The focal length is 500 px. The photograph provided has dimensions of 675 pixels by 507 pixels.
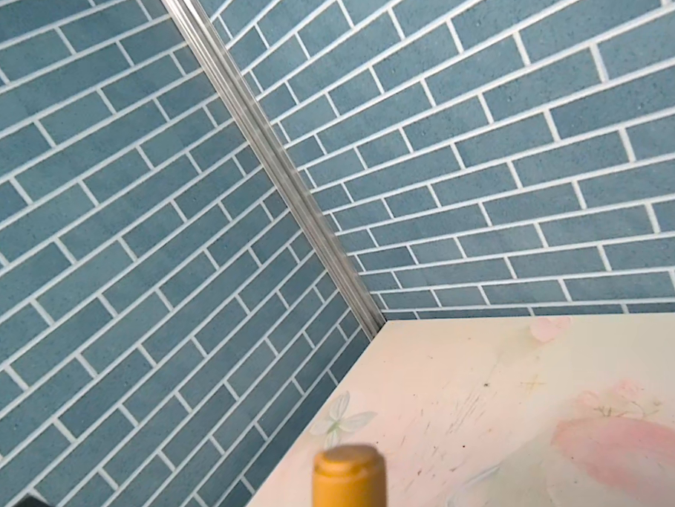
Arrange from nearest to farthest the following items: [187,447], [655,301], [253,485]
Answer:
1. [655,301]
2. [187,447]
3. [253,485]

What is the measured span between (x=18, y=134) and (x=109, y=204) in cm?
12.6

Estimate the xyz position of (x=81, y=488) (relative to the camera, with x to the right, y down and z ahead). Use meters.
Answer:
(-0.316, 0.273, 0.617)

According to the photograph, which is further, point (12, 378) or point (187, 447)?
point (187, 447)

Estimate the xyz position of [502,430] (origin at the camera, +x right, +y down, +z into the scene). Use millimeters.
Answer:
(185, 185, 554)

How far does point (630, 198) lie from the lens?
0.525 metres

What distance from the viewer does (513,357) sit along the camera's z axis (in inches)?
25.05

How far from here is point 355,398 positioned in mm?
757

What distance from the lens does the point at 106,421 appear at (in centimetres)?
64.4

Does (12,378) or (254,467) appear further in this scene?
(254,467)

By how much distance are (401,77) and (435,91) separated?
4.8cm

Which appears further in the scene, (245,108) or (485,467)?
(245,108)

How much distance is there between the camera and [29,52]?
63.7 cm

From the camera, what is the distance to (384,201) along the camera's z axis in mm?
757

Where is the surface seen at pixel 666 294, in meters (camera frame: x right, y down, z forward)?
(0.371, 0.044, 0.559)

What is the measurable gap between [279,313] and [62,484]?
0.368 meters

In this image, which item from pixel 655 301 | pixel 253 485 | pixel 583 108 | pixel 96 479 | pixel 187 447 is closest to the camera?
pixel 583 108

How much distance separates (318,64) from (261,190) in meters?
0.227

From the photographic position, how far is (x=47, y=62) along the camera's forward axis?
0.650 meters

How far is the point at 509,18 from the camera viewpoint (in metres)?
0.499

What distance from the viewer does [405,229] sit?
761mm

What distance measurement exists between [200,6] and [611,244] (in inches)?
25.43

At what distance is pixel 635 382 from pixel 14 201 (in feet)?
2.366
